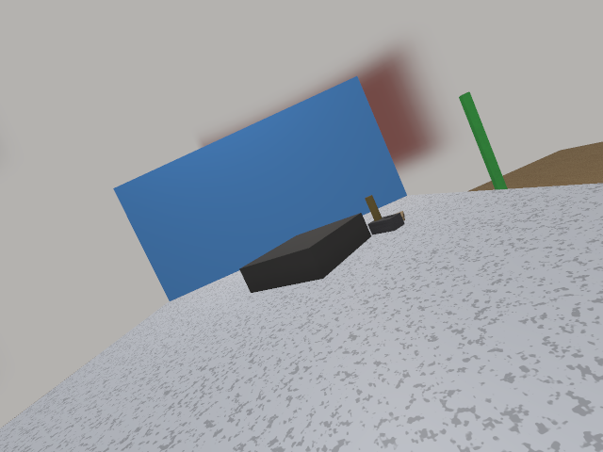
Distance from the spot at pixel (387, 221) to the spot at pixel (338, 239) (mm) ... 142 millimeters
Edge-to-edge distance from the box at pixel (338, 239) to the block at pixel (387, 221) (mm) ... 12 millimeters
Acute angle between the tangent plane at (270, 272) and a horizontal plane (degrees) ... 90 deg
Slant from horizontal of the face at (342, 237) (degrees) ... 90 deg
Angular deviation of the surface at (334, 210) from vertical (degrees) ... 0 deg
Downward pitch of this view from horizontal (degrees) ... 4 deg
